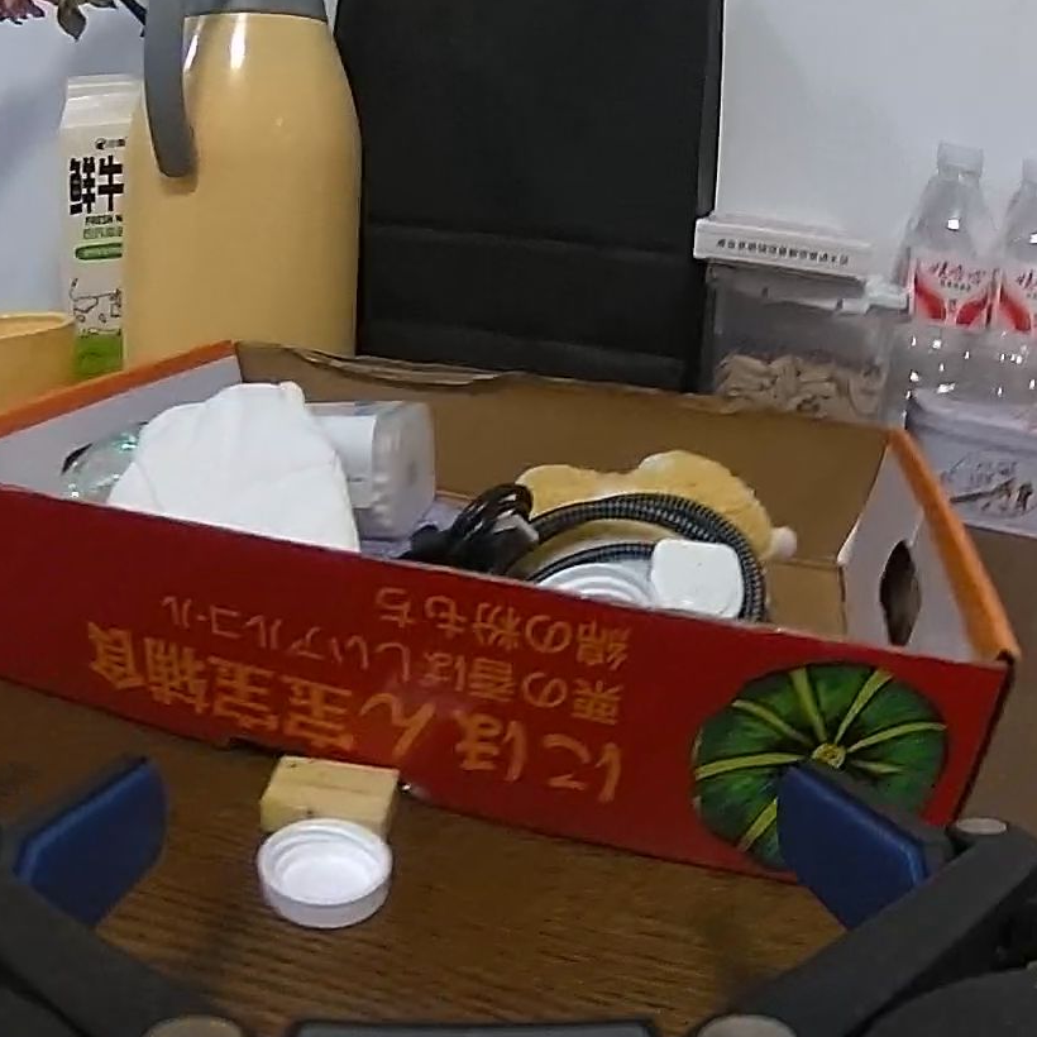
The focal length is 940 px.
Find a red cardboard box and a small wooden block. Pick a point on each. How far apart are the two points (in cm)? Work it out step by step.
Red cardboard box: at (348, 644), depth ≈ 22.6 cm
Small wooden block: at (331, 792), depth ≈ 22.8 cm
Difference in the image plane ≈ 3.8 cm
Depth difference = 22.8 − 22.6 = 0.2 cm
Straight-line distance = √(difference in the image plane² + depth difference²) = √(3.8² + 0.2²) = 3.8 cm
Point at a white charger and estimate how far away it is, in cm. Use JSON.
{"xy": [696, 574], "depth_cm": 25.2}
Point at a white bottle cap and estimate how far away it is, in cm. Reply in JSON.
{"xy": [325, 874], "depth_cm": 20.2}
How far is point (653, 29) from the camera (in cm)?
48.2
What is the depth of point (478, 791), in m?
0.233
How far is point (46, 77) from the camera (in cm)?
74.7
